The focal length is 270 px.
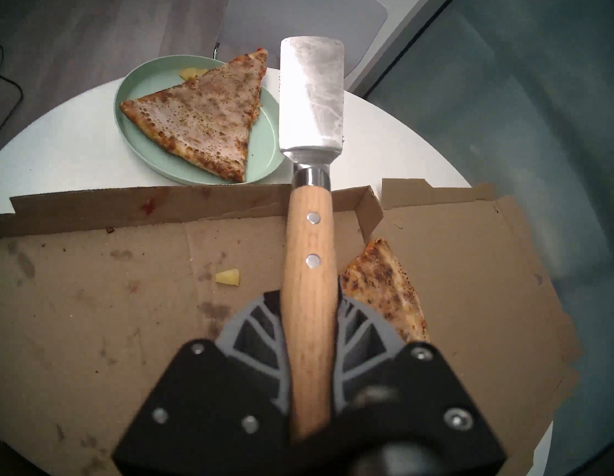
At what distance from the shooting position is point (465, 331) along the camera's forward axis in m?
0.349

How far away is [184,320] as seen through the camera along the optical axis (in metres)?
0.200

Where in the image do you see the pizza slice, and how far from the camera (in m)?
(196,121), 0.255 m

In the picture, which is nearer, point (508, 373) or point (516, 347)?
point (508, 373)

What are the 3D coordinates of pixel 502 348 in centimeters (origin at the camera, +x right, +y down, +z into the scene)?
(30.5, 17.5, 37.6)

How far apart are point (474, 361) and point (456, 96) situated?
2.526 ft

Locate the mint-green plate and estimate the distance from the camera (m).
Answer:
[265, 159], 0.296 m

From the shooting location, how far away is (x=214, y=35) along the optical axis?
58.12 inches

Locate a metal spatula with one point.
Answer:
(310, 98)

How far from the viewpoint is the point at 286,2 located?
2.062 ft

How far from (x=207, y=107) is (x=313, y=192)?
8.57 inches

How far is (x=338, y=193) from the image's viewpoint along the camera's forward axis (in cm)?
29.5

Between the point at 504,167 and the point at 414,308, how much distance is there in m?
0.608

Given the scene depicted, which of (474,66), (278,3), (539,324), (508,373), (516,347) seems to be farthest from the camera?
(474,66)

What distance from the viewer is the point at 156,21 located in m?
1.301

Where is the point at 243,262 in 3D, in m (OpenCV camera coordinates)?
(-0.057, 0.022, 0.241)

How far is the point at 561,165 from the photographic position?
52.4 centimetres

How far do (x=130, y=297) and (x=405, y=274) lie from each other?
10.86 inches

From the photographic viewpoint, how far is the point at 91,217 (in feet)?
0.599

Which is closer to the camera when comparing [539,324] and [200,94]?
[200,94]
